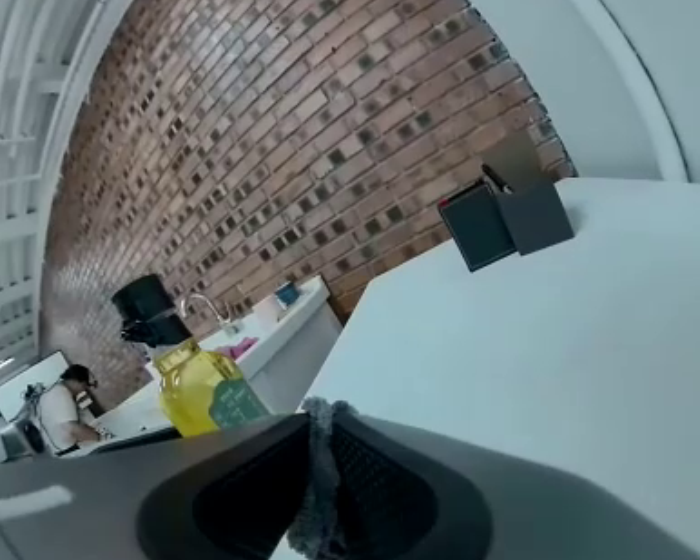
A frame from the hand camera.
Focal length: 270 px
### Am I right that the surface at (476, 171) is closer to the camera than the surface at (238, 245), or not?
Yep.

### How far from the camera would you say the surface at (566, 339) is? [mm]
191

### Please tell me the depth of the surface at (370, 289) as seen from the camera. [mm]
710

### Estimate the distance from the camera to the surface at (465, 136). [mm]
658

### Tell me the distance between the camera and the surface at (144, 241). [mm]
1168

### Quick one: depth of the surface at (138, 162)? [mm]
1006

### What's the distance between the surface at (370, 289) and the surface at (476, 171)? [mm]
426

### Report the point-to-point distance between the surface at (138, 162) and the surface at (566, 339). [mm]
1530

